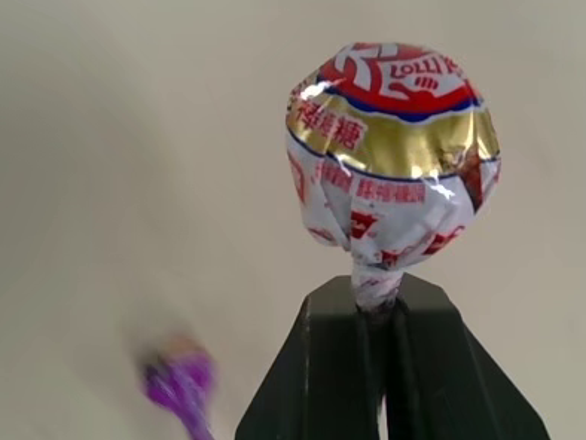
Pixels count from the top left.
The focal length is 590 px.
(1) The pink lollipop at <391, 147> to point <375, 289>, how far? Report lengths in centimetres.
Solution: 2.0 centimetres
(2) Tell me how far it is between point <432, 112> and point <490, 156>. Report lengths in centimetres.
Solution: 1.0 centimetres
(3) Compute the depth of the pink lollipop at <391, 147> in camera coordinates. Report lengths in centimetres.
Solution: 7.2 centimetres
(4) What depth does the camera see point <396, 250> at? Report lengths in centimetres.
Solution: 7.4 centimetres
(5) What's the z-distance of point <375, 289> from the camera? Report lengths in centimetres.
Solution: 8.0 centimetres
(6) Need depth of point <341, 338> from the camera. Report lengths in centimetres.
Solution: 7.6 centimetres
(7) Calculate the distance from point <396, 250> to point <295, 356>. Report lengths in centimetres.
Solution: 1.9 centimetres
(8) Is point <426, 75> less than 5 centimetres from the camera? True or false?
Solution: false
